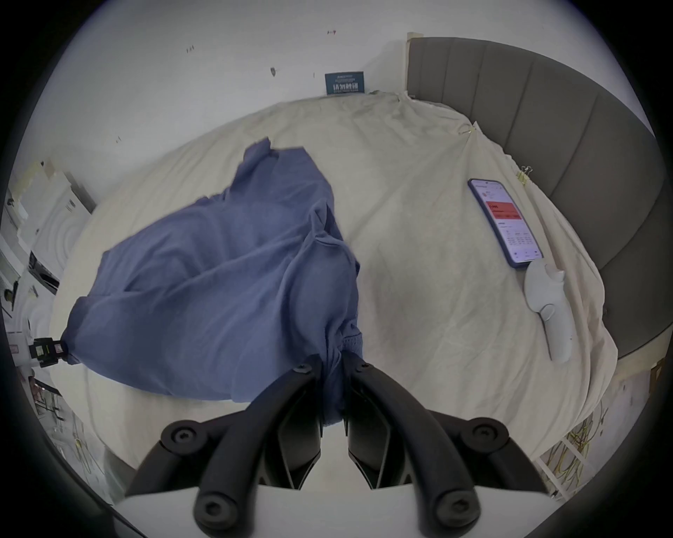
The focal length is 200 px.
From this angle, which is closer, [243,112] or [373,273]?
[373,273]

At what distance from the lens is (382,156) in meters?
0.314

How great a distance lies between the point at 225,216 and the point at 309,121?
39.8 centimetres

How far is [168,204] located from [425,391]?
22.39 inches

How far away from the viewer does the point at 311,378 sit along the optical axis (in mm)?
80

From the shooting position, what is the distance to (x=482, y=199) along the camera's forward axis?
0.242 meters

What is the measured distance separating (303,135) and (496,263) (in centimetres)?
46.1

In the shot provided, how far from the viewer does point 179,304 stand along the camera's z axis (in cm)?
20.1

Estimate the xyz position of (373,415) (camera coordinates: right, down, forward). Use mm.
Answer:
(14, 56, 62)

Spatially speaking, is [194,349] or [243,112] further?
[243,112]

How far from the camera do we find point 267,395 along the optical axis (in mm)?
65

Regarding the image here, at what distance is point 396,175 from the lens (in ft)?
0.925

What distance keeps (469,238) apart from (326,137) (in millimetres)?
355

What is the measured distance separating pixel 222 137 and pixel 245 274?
630mm

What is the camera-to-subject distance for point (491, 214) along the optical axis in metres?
0.228

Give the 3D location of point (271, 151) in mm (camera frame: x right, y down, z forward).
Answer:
(-126, -228, 328)

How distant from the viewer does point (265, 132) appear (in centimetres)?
44.9

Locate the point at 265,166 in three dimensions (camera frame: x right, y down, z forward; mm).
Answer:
(-125, -179, 305)

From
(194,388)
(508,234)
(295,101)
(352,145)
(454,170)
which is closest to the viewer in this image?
(194,388)

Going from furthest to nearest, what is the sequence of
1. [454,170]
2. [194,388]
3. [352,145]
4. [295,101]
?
[295,101], [352,145], [454,170], [194,388]

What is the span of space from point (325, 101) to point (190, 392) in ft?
3.000

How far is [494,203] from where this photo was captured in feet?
0.776

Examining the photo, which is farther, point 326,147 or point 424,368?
point 326,147
